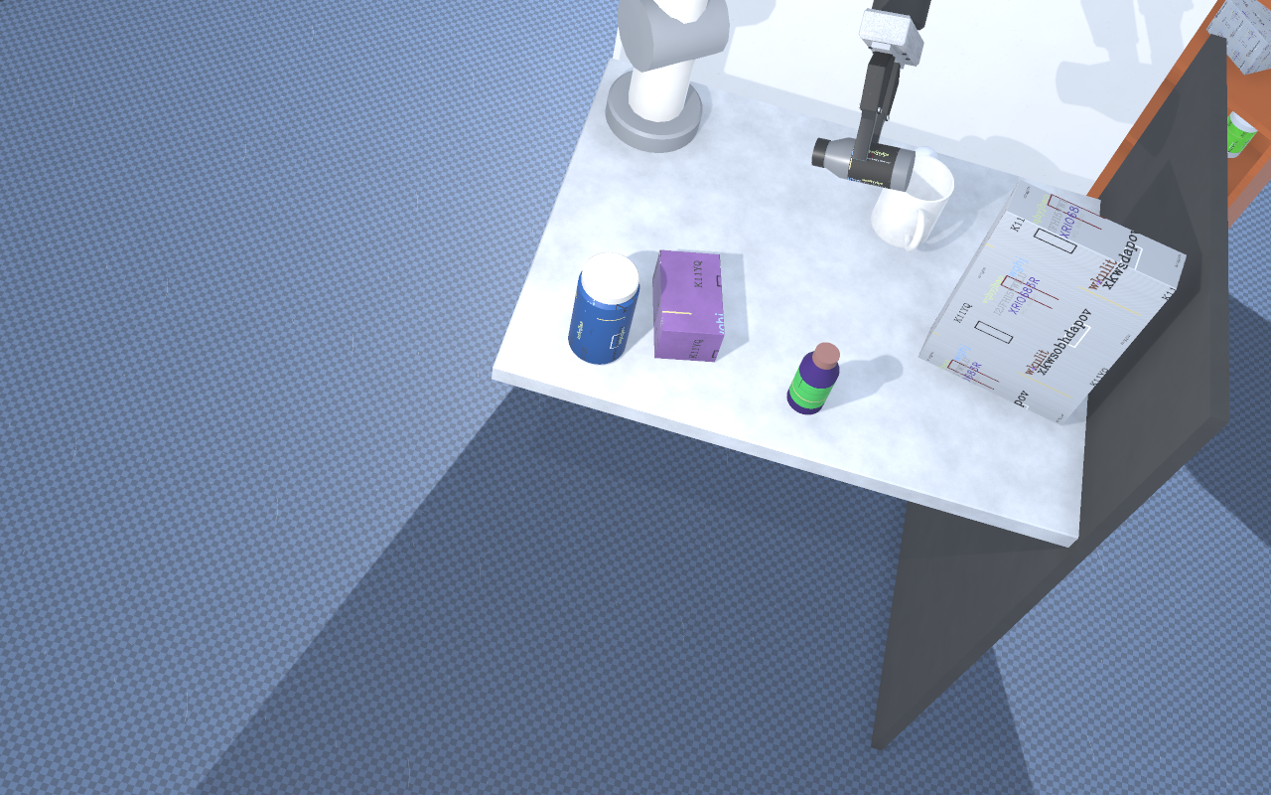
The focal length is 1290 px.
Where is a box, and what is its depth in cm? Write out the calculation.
Position in the image: (687, 306)
Edges: (687, 252), (689, 360)
Size in the image = sqrt((689 - 687)^2 + (360 - 252)^2) = 108 px
Actual size ≈ 13.7 cm
Depth = focal length * actual size / size in the image = 1290 * 13.7 / 108 = 163.6 cm
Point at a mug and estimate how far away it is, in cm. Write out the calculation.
Position in the image: (910, 213)
Edges: (889, 242), (934, 158)
Size in the image = sqrt((934 - 889)^2 + (242 - 158)^2) = 95 px
Actual size ≈ 12.5 cm
Depth = focal length * actual size / size in the image = 1290 * 12.5 / 95 = 169.7 cm
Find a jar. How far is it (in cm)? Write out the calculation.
Position in the image: (604, 308)
Edges: (574, 301), (633, 315)
Size in the image = sqrt((633 - 574)^2 + (315 - 301)^2) = 61 px
Actual size ≈ 7.0 cm
Depth = focal length * actual size / size in the image = 1290 * 7.0 / 61 = 148.0 cm
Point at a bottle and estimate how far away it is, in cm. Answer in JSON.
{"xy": [814, 379], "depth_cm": 152.4}
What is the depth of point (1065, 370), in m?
1.55
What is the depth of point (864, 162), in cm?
134.5
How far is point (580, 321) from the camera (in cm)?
151.9
